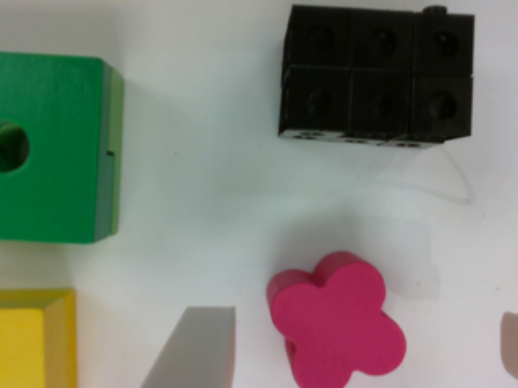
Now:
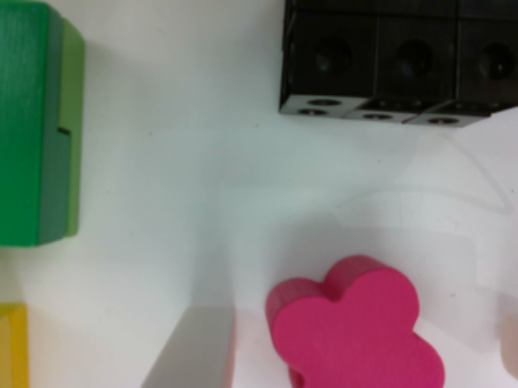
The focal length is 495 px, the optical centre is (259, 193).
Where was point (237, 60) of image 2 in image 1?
[244, 95]
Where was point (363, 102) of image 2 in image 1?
[341, 134]
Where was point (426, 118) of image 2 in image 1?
[394, 143]
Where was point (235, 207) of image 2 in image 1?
[243, 212]
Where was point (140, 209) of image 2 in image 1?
[166, 213]
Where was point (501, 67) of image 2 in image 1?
[447, 109]
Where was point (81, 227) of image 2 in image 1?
[120, 227]
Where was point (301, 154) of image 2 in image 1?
[296, 170]
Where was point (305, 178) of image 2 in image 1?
[299, 189]
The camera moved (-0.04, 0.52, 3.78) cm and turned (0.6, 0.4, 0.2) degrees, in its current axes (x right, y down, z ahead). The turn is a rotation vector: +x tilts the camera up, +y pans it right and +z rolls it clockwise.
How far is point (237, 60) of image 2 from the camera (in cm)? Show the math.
Match in image 1: (244, 95)
Lens distortion: small
With the camera's turn undone = (244, 95) rotated by (-0.6, -0.4, -0.2) degrees = (240, 100)
Shift in y = 100 - 60 = 40 px
Pixels from centre = 100 - 193 = -93 px
Depth = (focal length * move down - pixels from centre * move ahead) / shift = (495 * 0.52 - (-93) * 3.78) / 40 = (257.4 - (-351.54)) / 40 = 608.94 / 40 = 15.2 cm
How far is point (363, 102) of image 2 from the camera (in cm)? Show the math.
Match in image 1: (341, 134)
Lens distortion: small
With the camera's turn undone = (341, 134) rotated by (-0.6, -0.4, -0.2) degrees = (337, 139)
Shift in y = 139 - 102 = 37 px
Pixels from centre = 139 - 193 = -54 px
Depth = (focal length * move down - pixels from centre * move ahead) / shift = (495 * 0.52 - (-54) * 3.78) / 37 = (257.4 - (-204.12)) / 37 = 461.52 / 37 = 12.5 cm
